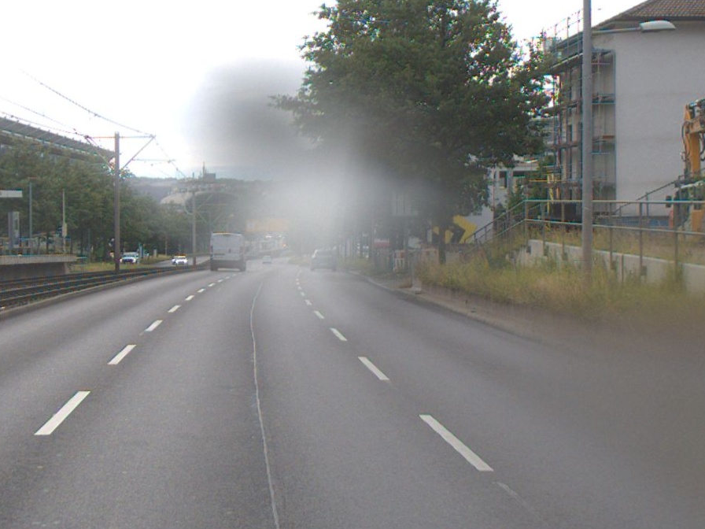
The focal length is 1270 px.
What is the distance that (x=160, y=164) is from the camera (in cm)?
6846

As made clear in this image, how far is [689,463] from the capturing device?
32.6ft

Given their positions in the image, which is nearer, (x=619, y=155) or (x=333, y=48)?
(x=619, y=155)

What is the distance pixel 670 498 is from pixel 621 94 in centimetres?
5523

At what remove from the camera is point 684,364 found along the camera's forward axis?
52.6ft

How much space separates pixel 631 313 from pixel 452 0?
84.3 ft

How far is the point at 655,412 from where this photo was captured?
43.1 feet

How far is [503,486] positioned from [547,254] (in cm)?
2344

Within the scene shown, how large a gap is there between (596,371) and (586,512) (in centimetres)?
955

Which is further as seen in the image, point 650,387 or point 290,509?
point 650,387

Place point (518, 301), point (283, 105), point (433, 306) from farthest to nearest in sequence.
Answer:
point (283, 105), point (433, 306), point (518, 301)

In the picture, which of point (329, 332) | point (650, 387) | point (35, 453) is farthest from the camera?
point (329, 332)

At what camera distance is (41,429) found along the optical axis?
10837mm

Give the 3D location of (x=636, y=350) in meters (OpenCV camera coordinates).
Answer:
(3.90, 1.13, 17.90)

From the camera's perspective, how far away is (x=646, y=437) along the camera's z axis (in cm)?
1123

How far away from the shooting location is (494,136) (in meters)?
44.2

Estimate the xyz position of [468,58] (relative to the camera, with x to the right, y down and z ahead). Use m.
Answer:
(3.81, -6.47, 42.24)

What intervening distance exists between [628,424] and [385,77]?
33.9 m

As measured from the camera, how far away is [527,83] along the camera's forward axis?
140ft

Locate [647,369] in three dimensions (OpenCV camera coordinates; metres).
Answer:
(3.70, 1.25, 16.32)

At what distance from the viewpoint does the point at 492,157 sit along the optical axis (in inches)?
1761

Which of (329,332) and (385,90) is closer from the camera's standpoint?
(329,332)

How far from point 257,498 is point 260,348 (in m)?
11.8
